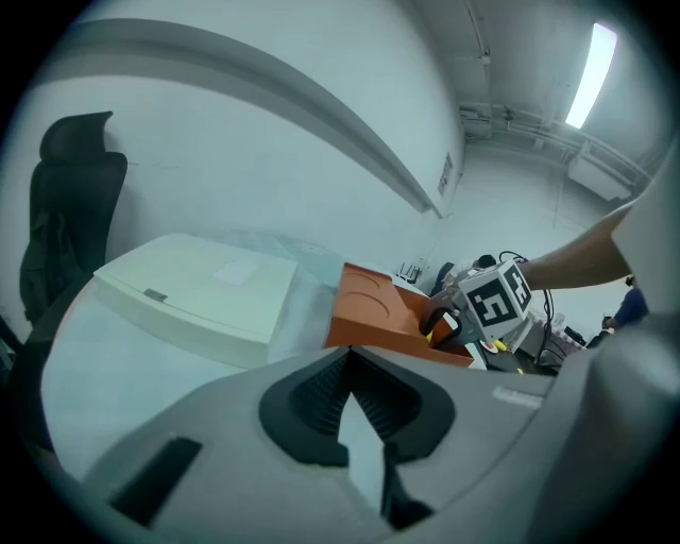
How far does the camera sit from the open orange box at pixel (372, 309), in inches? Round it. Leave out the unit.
9

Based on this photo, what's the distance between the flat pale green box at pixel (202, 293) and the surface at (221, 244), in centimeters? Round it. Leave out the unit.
19

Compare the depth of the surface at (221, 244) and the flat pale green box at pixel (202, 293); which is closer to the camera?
flat pale green box at pixel (202, 293)

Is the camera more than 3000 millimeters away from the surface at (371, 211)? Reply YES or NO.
NO.

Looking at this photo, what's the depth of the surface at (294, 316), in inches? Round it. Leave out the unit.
11

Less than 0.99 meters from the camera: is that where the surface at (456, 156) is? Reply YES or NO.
NO.

